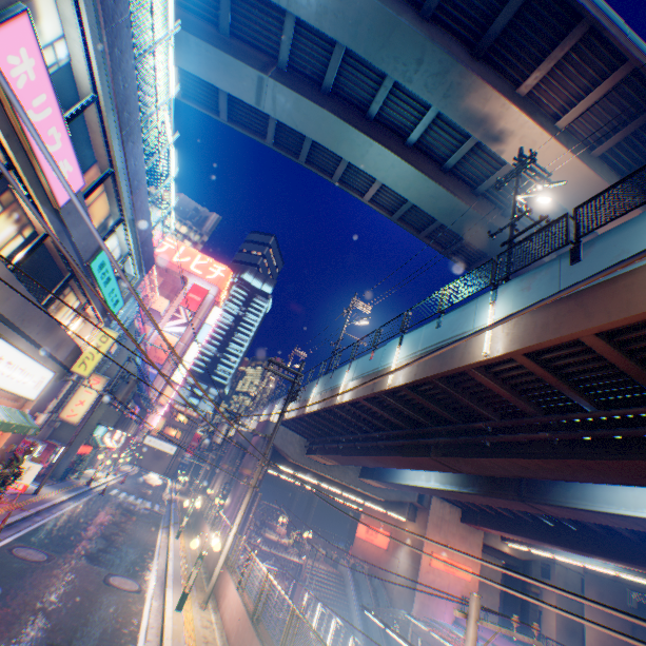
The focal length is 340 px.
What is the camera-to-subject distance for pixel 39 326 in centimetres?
1160

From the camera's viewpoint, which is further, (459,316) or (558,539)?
(558,539)

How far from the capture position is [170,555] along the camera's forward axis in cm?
1647

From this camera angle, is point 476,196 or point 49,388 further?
point 476,196

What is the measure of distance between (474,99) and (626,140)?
8221 mm

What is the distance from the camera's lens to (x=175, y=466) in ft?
218

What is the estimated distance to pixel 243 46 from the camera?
19064 mm

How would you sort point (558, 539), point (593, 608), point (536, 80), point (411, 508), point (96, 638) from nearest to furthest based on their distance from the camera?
point (96, 638) < point (536, 80) < point (558, 539) < point (411, 508) < point (593, 608)

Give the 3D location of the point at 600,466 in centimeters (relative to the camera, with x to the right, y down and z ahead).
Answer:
(770, 398, 941)

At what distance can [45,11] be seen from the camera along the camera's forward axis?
23.2 feet

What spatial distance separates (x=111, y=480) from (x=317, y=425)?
923 inches

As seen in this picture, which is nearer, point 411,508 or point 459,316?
point 459,316

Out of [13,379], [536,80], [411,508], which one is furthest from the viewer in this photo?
[411,508]

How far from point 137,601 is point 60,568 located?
280 centimetres

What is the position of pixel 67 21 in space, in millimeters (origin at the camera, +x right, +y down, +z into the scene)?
(-5736, -6782, 7532)

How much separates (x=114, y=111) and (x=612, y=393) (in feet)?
52.3

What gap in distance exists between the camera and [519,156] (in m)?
14.6

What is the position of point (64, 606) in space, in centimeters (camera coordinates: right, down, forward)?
(-701, 770, 921)

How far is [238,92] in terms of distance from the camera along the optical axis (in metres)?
20.0

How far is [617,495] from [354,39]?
22.4 m

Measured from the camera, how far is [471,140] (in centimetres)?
1902

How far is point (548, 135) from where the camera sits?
16.5m

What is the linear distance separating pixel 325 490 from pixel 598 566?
90.5 feet
